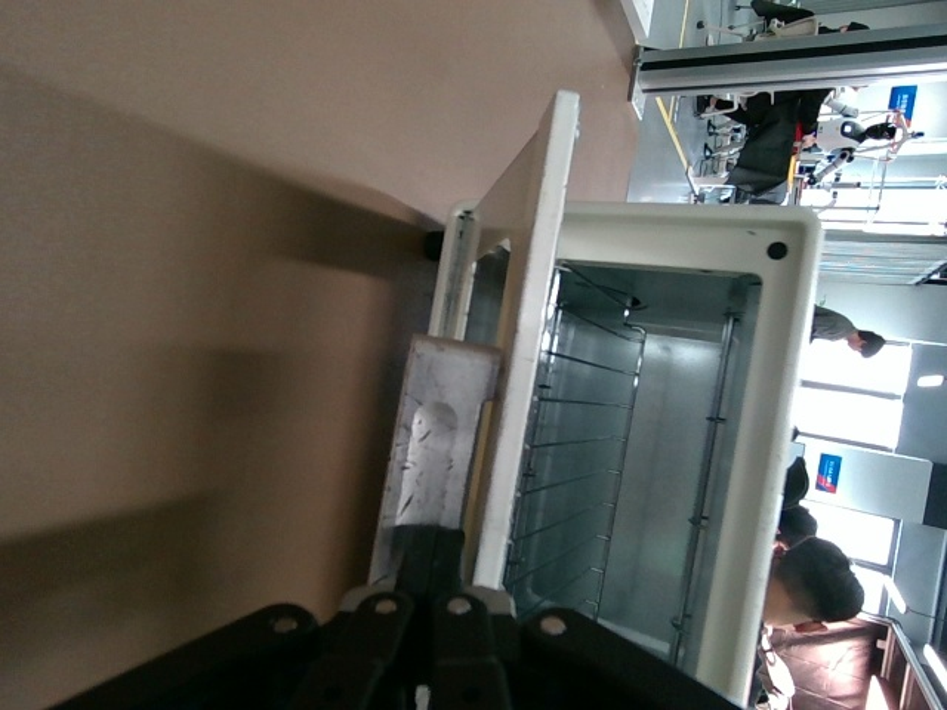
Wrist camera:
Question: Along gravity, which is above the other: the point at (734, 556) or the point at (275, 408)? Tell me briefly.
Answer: Of the point at (734, 556) and the point at (275, 408), the point at (734, 556) is higher.

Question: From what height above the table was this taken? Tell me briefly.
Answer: The lens's height over the table is 199 mm.

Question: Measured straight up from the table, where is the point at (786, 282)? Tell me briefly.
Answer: Relative to the table, the height of the point at (786, 282) is 196 mm.

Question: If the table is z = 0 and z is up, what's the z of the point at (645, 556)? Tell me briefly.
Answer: Measured up from the table, the point at (645, 556) is at 127 mm.

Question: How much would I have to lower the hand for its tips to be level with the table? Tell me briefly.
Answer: The tool tip's height over the table is 126 mm.

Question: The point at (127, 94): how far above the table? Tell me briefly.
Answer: Measured up from the table, the point at (127, 94) is at 0 mm.

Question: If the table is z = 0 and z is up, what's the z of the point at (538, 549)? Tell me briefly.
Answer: Relative to the table, the height of the point at (538, 549) is 60 mm.

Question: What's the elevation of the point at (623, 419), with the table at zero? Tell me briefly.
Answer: The point at (623, 419) is 94 mm above the table.

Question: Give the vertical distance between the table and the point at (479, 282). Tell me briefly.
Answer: Relative to the table, the height of the point at (479, 282) is 50 mm.

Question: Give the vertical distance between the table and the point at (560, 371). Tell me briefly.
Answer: The point at (560, 371) is 66 mm above the table.

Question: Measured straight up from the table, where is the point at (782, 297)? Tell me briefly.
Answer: The point at (782, 297) is 195 mm above the table.

